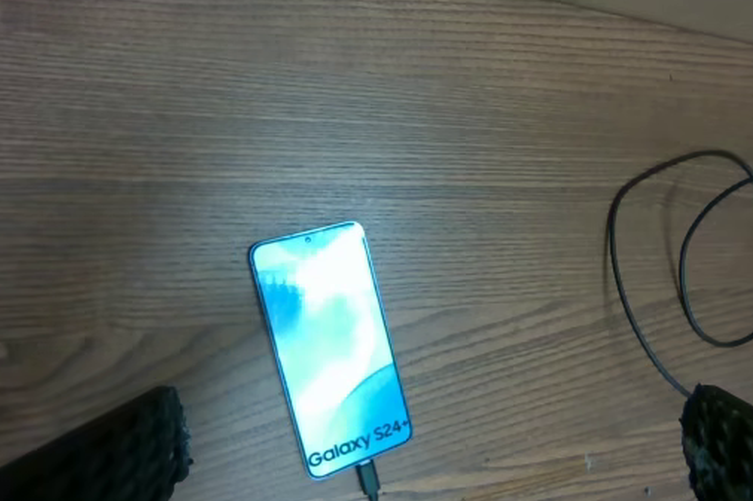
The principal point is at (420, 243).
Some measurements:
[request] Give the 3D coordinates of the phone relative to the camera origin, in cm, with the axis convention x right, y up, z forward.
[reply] (-6.8, -2.0, 31.5)
